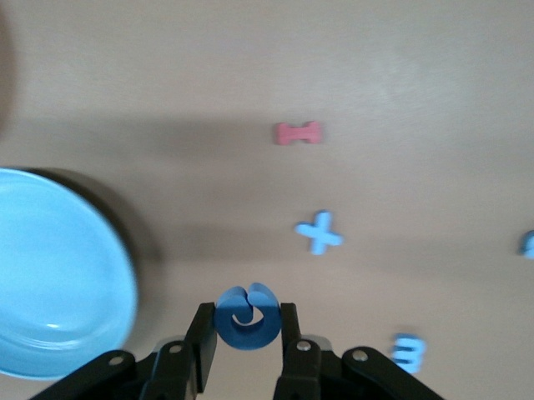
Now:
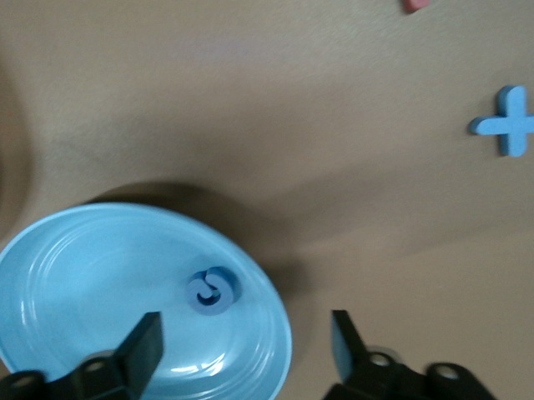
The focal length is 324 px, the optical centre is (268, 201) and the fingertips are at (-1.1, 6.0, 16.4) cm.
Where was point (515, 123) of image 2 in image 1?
[320, 233]
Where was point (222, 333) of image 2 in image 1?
[83, 301]
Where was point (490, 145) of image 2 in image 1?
[303, 242]
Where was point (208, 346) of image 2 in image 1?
[68, 307]
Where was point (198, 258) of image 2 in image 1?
[91, 238]
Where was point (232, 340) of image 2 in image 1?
[91, 308]
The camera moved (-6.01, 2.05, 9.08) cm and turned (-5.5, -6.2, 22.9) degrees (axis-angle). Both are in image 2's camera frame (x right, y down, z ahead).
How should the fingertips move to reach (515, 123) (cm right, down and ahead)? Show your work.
Match in image 1: (320, 233)
Lens distortion: small
Corrected for the turn = (320, 233) rotated by (5.5, 6.2, -22.9) degrees = (358, 173)
Parallax in x = 358 - 515 = -157 px
Pixels from centre = 358 - 268 = 90 px
Depth = (focal length * move right - pixels from centre * move ahead) / parallax = (324 * (-6.01) - 90 * 9.08) / (-157) = (-1947.24 - 817.2) / (-157) = -2764.44 / (-157) = 17.6 cm
Right of the camera ≈ 13.6 cm
Down from the camera ≈ -4.3 cm
From the fingertips = (right, down, depth) - fingertips = (13.6, -4.3, 17.6) - (-1.1, 6.0, 16.4) = (14.7, -10.3, 1.2) cm
Between the fingers? no
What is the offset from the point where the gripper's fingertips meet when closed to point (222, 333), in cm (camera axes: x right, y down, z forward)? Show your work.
Match in image 1: (83, 301)
Lens distortion: small
Corrected for the turn = (83, 301) rotated by (5.5, 6.2, -22.9) degrees = (174, 317)
Parallax in x = 174 - 222 = -48 px
Pixels from centre = 174 - 268 = -94 px
Depth = (focal length * move right - pixels from centre * move ahead) / parallax = (324 * (-6.01) - (-94) * 9.08) / (-48) = (-1947.24 - (-853.52)) / (-48) = -1093.72 / (-48) = 22.8 cm
Right of the camera = (x - centre x) * depth / focal length = (222 - 268) * 22.8 / 324 = -3.2 cm
Down from the camera = (y - centre y) * depth / focal length = (333 - 201) * 22.8 / 324 = 9.3 cm
From the fingertips = (right, down, depth) - fingertips = (-3.2, 9.3, 22.8) - (-1.1, 6.0, 16.4) = (-2.1, 3.3, 6.4) cm
Between the fingers? no
